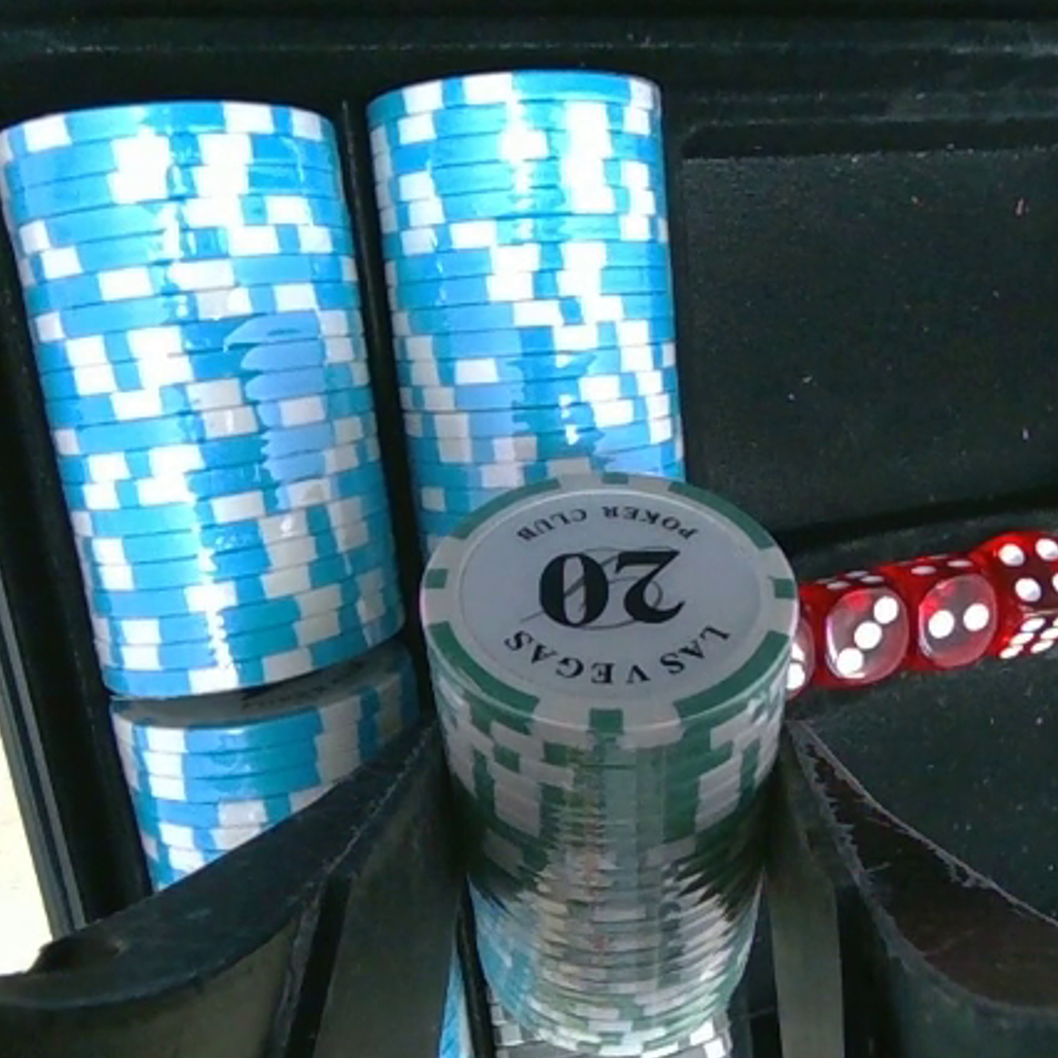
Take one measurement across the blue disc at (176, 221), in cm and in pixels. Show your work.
True size ≈ 3.7 cm
Edges: (13, 232), (345, 211)
Size in pixels = √((345 - 13)² + (232 - 211)²) = 333 px
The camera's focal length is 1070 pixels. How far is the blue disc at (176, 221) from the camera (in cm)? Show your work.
Distance from the camera = focal length × true size / size in pixels = 1070 × 3.7 / 333 = 11.9 cm
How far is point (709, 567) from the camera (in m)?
0.115
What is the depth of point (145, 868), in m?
0.142
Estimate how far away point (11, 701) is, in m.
0.132
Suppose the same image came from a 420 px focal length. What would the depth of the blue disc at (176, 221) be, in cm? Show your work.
Distance from the camera = focal length × true size / size in pixels = 420 × 3.7 / 333 = 4.7 cm
